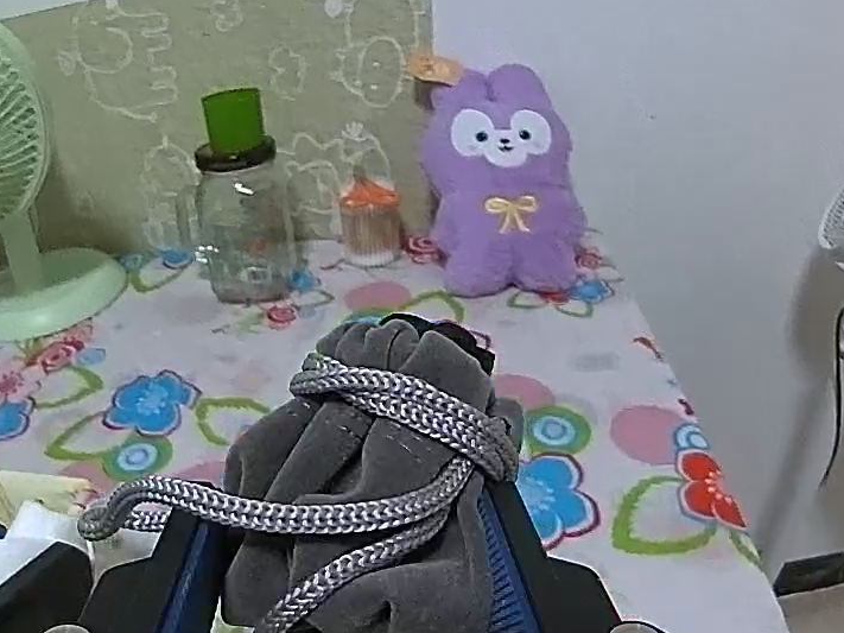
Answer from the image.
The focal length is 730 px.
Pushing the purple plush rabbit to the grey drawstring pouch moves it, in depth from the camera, closer
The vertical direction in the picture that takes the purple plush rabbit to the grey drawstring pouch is down.
